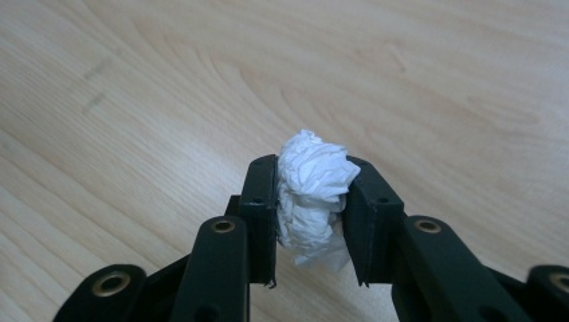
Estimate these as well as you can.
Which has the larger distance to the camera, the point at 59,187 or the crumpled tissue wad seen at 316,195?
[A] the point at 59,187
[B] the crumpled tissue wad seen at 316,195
A

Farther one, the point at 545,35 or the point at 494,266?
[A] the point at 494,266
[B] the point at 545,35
B

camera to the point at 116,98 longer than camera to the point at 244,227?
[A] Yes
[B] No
A

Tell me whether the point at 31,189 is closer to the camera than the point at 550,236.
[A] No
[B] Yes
A

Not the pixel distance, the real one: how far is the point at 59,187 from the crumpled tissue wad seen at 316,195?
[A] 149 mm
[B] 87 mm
A

